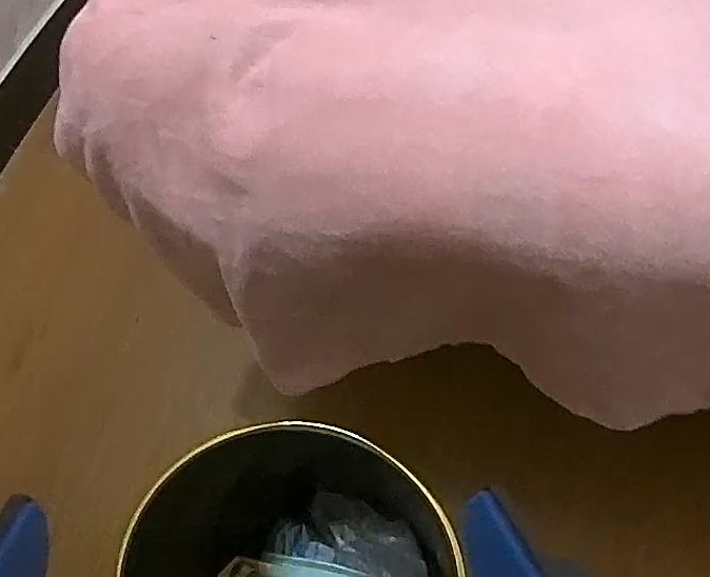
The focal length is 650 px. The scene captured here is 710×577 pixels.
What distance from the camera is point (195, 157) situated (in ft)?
1.176

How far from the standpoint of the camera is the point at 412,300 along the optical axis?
1.183 feet

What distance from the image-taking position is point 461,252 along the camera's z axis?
0.989 ft

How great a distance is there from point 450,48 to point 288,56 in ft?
0.296

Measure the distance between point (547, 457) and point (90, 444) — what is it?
1.718 feet

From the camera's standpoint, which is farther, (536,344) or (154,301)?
(154,301)

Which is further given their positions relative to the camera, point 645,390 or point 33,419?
point 33,419

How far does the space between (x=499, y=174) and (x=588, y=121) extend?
0.053m

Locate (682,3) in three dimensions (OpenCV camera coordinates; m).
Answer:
(0.212, -0.180, 0.343)

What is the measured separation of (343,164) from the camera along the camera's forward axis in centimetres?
31.4

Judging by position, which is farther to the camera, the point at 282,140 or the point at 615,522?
the point at 615,522

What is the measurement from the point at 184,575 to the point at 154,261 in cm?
44.3

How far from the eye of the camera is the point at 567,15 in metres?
0.341

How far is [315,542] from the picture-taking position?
0.560m

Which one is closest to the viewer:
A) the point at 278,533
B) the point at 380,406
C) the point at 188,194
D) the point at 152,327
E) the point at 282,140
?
the point at 282,140

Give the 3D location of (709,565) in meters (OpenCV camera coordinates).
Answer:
(0.382, 0.275, 0.557)

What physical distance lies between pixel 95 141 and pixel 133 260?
0.434 metres

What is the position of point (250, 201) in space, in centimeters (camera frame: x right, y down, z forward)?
(-5.5, -4.7, 34.1)

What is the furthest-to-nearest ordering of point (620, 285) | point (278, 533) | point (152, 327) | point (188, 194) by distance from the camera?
point (152, 327)
point (278, 533)
point (188, 194)
point (620, 285)

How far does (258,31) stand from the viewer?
0.360 metres

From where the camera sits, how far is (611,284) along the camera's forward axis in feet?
0.935

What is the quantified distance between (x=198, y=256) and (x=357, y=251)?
0.135 metres

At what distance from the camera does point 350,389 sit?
70.1 centimetres
